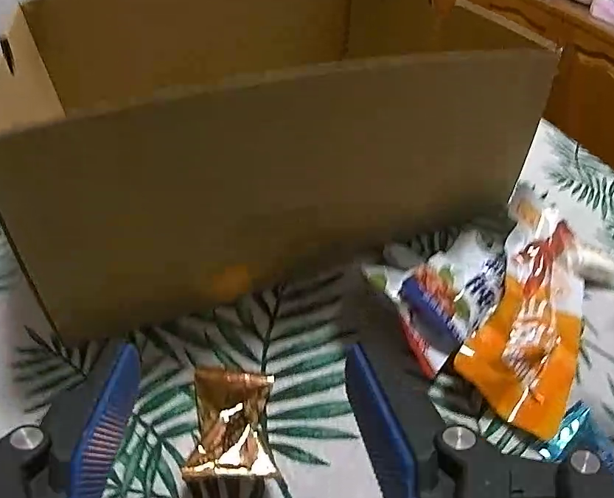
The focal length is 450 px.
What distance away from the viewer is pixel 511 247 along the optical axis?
256mm

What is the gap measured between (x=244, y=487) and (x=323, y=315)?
0.319 ft

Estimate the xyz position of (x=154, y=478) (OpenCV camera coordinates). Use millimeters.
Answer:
(-59, 95, 161)

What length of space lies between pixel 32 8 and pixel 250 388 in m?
0.309

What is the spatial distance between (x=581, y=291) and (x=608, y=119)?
127.4cm

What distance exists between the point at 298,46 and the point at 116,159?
1.001ft

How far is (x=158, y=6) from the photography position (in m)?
0.310

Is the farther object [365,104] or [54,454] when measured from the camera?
[365,104]

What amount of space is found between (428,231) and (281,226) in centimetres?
11.3

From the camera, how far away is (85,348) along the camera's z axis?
200 millimetres

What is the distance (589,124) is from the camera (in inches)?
48.14

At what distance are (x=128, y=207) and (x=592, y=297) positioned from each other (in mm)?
278

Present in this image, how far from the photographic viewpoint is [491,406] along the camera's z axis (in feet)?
0.654

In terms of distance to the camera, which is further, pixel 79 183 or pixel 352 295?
pixel 352 295

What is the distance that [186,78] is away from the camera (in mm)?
362

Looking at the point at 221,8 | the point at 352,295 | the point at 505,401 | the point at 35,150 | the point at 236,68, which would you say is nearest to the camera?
the point at 35,150

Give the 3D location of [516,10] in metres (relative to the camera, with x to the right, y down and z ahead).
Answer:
(0.760, -0.807, 1.302)

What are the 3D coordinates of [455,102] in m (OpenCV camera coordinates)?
(0.074, -0.070, 0.205)

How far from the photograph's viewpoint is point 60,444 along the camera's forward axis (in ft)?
0.227

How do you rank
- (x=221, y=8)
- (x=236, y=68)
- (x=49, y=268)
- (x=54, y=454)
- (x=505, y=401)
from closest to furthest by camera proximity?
1. (x=54, y=454)
2. (x=49, y=268)
3. (x=505, y=401)
4. (x=221, y=8)
5. (x=236, y=68)

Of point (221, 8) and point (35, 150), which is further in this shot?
point (221, 8)

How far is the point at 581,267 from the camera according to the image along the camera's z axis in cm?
25.4

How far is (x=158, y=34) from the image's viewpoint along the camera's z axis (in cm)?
32.6
